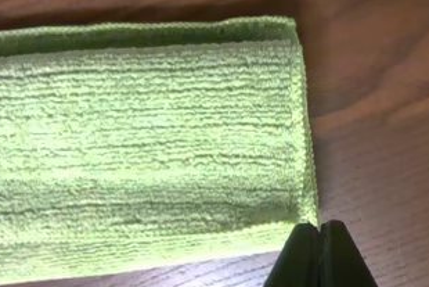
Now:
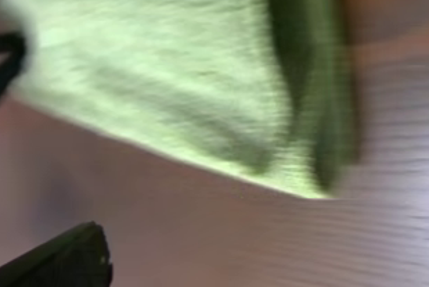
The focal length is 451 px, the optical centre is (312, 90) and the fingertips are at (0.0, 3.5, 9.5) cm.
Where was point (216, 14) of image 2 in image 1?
[250, 96]
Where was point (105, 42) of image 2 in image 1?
[8, 150]
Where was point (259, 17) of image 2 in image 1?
[299, 92]
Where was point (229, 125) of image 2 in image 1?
[231, 199]
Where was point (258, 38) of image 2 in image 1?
[294, 109]
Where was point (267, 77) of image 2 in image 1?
[295, 140]
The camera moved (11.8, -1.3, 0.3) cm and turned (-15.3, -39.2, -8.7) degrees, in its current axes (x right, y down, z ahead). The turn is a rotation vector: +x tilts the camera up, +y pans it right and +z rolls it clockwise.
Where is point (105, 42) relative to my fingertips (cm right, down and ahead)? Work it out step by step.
Match in image 1: (8, 150)
Lens distortion: small
Corrected for the turn = (8, 150) rotated by (15.3, 39.2, 8.7) degrees = (357, 7)
Shift in x = 357 - 105 = 252 px
Pixels from centre = 357 - 312 = 45 px
Depth = (focal length * move right - pixels from centre * move ahead) / shift = (451 * 11.8 - 45 * 0.3) / 252 = (5321.8 - 13.5) / 252 = 5308.3 / 252 = 21.1 cm
Right of the camera = (x - centre x) * depth / focal length = (105 - 312) * 21.1 / 451 = -9.7 cm
Down from the camera = (y - centre y) * depth / focal length = (42 - 90) * 21.1 / 451 = -2.2 cm
Offset = (right, down, depth) - fingertips = (-9.7, -2.2, 21.1) - (0.0, 3.5, 9.5) = (-9.7, -5.7, 11.6) cm
If I closed now, would that point be between the fingertips? no
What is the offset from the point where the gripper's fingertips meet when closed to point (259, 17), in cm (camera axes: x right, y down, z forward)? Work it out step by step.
Match in image 1: (299, 92)
Lens distortion: small
Corrected for the turn = (299, 92) rotated by (15.3, 39.2, 8.7) degrees = (679, -26)
Shift in x = 679 - 259 = 420 px
Pixels from centre = 679 - 312 = 367 px
Depth = (focal length * move right - pixels from centre * move ahead) / shift = (451 * 11.8 - 367 * 0.3) / 420 = (5321.8 - 110.1) / 420 = 5211.7 / 420 = 12.4 cm
Right of the camera = (x - centre x) * depth / focal length = (259 - 312) * 12.4 / 451 = -1.5 cm
Down from the camera = (y - centre y) * depth / focal length = (17 - 90) * 12.4 / 451 = -2.0 cm
Offset = (right, down, depth) - fingertips = (-1.5, -2.0, 12.4) - (0.0, 3.5, 9.5) = (-1.5, -5.5, 2.9) cm
If I closed now, would that point be between the fingertips? no
